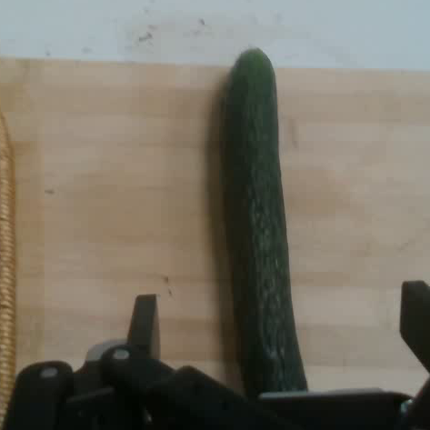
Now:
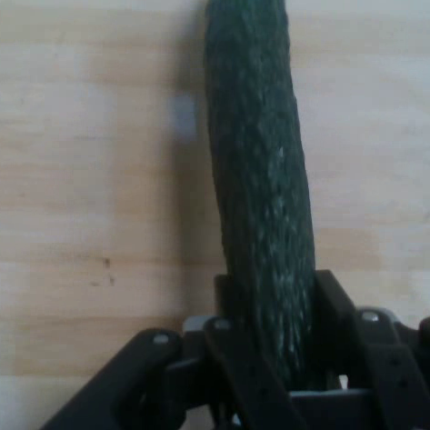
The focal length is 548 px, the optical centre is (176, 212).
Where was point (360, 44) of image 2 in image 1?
[355, 112]
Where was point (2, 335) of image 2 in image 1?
[95, 331]
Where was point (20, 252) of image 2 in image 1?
[105, 272]
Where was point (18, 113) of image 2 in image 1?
[100, 168]
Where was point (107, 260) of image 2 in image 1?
[166, 278]
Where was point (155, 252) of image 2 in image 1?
[200, 272]
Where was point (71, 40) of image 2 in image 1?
[136, 111]
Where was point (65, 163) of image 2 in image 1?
[135, 206]
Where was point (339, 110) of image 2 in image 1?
[337, 165]
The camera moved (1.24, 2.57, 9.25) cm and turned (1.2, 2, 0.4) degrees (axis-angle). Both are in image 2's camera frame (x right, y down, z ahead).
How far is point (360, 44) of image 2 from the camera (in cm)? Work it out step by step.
In image 1: (355, 112)
Lens distortion: small
Without the rotation = (355, 112) rotated by (-1.2, -2, -0.4) degrees = (333, 124)
Parallax in y = 124 − 44 = 80 px
Pixels from centre = 124 − 212 = -88 px
Depth = (focal length × move down − pixels from centre × move ahead) ÷ parallax = (548 × 2.57 − (-88) × 9.25) ÷ 80 = (1408.36 − (-814)) ÷ 80 = 2222.36 ÷ 80 = 27.8 cm
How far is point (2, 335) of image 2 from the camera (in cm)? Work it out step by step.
In image 1: (95, 331)
Lens distortion: small
Without the rotation = (95, 331) rotated by (-1.2, -2, -0.4) degrees = (76, 344)
Parallax in x = 76 − 2 = 74 px
Pixels from centre = 76 − 176 = -100 px
Depth = (focal length × move right − pixels from centre × move ahead) ÷ parallax = (548 × 1.24 − (-100) × 9.25) ÷ 74 = (679.52 − (-925)) ÷ 74 = 1604.52 ÷ 74 = 21.7 cm
